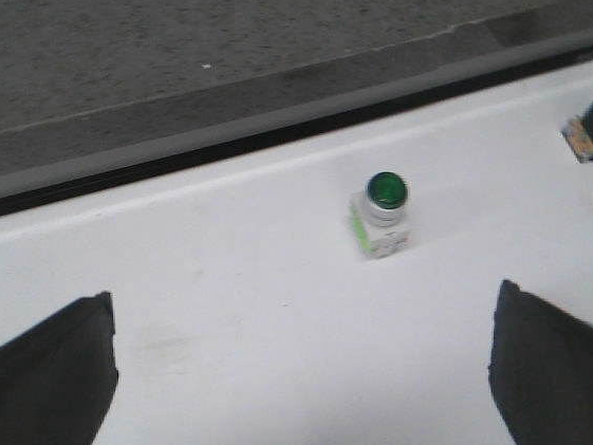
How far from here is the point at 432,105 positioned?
0.439m

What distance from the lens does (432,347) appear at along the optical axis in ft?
1.154

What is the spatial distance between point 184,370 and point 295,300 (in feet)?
0.280

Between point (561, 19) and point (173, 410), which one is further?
point (561, 19)

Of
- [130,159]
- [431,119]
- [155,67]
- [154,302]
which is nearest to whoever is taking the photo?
[155,67]

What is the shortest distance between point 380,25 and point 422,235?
5.99 inches

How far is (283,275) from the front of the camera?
369 mm

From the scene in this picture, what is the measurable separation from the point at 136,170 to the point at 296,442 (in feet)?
0.733

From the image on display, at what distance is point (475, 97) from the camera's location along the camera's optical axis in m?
0.444

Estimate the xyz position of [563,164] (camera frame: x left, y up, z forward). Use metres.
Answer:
(-0.216, 0.047, 0.418)

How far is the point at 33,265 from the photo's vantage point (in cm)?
36.3

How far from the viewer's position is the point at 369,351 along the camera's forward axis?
0.349 metres

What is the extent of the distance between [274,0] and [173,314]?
0.224m

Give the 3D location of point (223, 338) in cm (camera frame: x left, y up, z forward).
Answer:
(4.8, -7.7, 34.8)

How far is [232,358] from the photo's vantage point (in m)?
0.343

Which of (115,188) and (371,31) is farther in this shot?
(115,188)

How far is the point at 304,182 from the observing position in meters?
0.402

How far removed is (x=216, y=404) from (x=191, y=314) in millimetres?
60

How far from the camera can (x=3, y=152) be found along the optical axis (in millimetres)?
310

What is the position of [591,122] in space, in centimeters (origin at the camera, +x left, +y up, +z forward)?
(-22.5, 7.7, 39.4)

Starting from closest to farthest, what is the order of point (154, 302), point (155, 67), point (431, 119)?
1. point (155, 67)
2. point (154, 302)
3. point (431, 119)

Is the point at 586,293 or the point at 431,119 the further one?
the point at 431,119

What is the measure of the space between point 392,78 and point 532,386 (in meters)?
0.307
